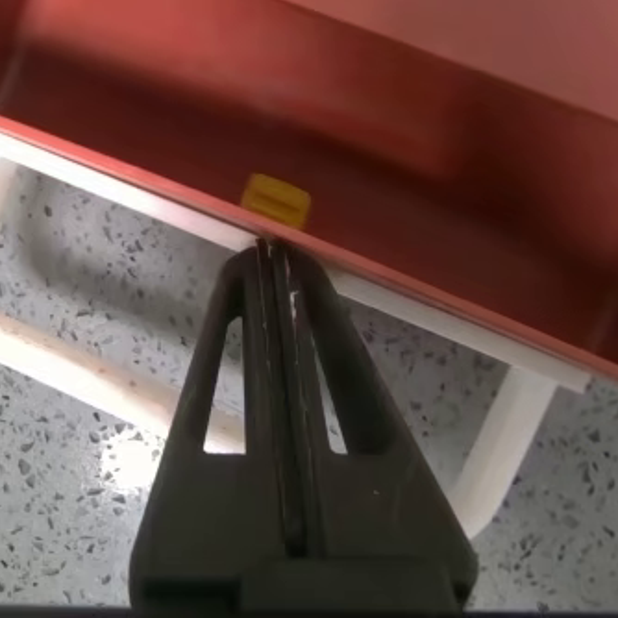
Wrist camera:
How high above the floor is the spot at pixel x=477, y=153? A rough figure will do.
2cm
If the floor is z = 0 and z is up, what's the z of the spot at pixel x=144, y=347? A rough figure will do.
0cm
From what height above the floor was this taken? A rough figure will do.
18cm
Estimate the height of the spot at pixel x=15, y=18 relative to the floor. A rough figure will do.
2cm
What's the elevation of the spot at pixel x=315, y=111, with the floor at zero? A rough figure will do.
2cm
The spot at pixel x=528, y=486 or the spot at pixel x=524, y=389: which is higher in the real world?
The spot at pixel x=524, y=389
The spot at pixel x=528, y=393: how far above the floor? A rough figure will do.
3cm
